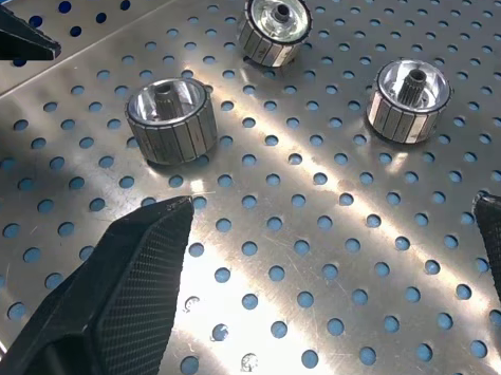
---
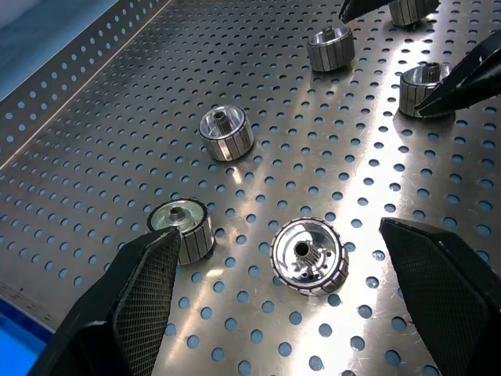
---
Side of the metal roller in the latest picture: right.
